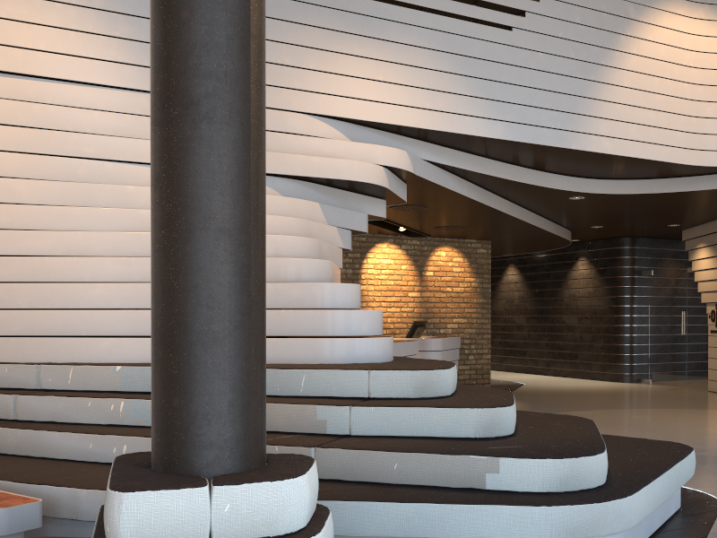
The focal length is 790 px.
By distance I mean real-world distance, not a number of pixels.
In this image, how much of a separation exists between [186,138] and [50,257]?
3281mm

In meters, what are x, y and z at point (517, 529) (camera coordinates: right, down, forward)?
(0.71, 1.16, 3.43)

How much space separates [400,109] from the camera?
7.01m

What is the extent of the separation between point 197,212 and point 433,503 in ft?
5.90

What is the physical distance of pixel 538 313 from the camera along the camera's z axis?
16.5 metres

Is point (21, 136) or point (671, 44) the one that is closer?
point (21, 136)

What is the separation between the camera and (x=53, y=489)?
12.8 ft

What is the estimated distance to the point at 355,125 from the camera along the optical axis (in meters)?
6.93

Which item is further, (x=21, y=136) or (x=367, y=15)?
(x=367, y=15)

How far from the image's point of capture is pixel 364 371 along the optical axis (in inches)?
177

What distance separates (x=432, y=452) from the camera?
378cm

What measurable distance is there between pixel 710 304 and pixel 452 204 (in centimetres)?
586

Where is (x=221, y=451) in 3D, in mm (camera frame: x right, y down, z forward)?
(-430, 574, 2462)

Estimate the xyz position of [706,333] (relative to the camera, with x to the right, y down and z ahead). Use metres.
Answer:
(5.87, 1.08, 13.13)

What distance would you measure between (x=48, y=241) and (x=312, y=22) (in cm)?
279

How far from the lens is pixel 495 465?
367 cm

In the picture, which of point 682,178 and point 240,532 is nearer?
point 240,532

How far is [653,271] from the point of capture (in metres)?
14.3

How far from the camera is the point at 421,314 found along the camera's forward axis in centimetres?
1289

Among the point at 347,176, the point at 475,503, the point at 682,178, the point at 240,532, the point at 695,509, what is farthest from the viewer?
the point at 682,178

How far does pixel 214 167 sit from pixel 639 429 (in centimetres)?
703

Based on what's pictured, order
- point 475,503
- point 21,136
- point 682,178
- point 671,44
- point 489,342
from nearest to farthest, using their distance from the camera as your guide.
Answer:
1. point 475,503
2. point 21,136
3. point 671,44
4. point 682,178
5. point 489,342

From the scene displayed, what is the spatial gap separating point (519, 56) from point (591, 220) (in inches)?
201
